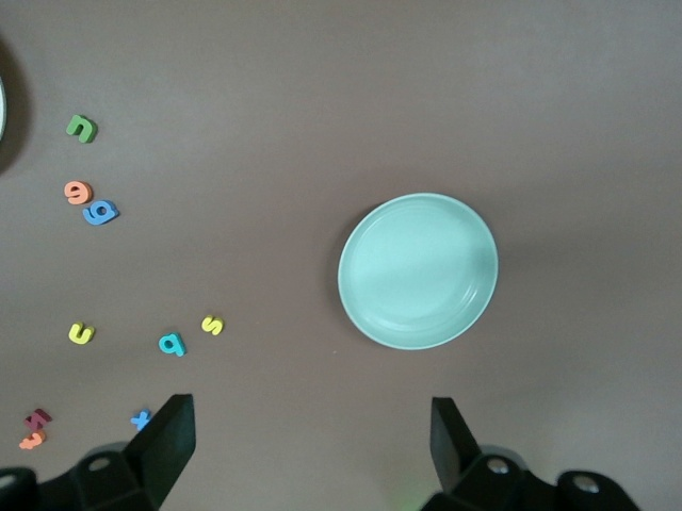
the blue plate near (x=418, y=266) side relative to gripper (left/right): Right
the blue plate near (x=418, y=266) offset from the jaw tips along pointing direction: 35.8 centimeters
vertical end effector jog to the blue plate near (x=418, y=266) in wrist frame: Up: 0.6 centimeters
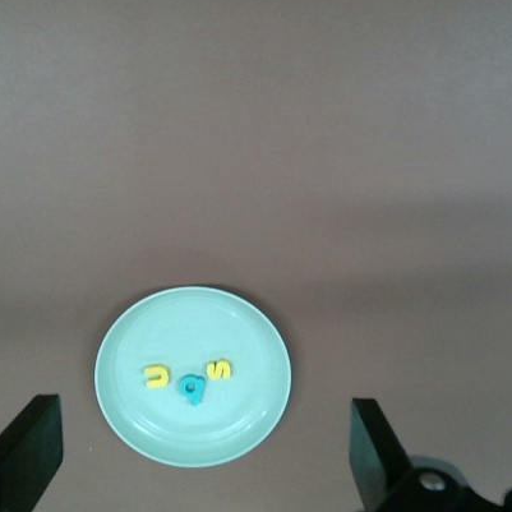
the plate near (x=193, y=367) side relative to gripper (left/right): Left
the plate near (x=193, y=367) offset from the jaw tips along pointing direction: 34.2 centimeters
